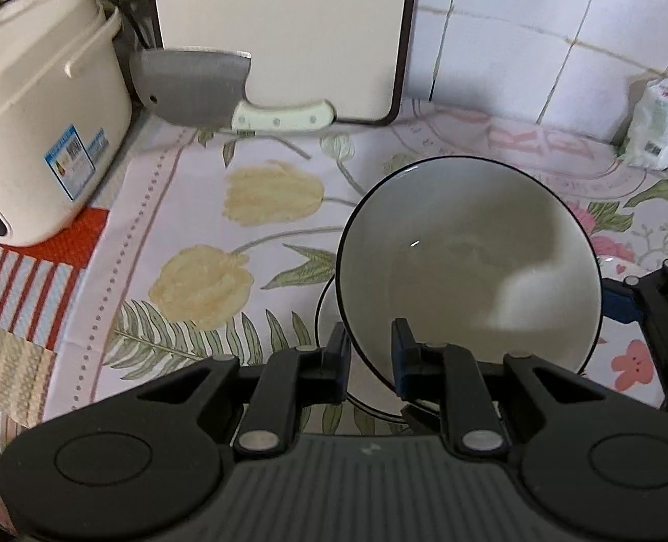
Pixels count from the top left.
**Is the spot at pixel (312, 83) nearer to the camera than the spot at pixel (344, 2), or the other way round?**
spot at pixel (344, 2)

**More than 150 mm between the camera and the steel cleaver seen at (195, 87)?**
Yes.

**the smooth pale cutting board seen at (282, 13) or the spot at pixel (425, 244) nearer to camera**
spot at pixel (425, 244)

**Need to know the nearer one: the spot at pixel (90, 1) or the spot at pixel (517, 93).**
spot at pixel (90, 1)

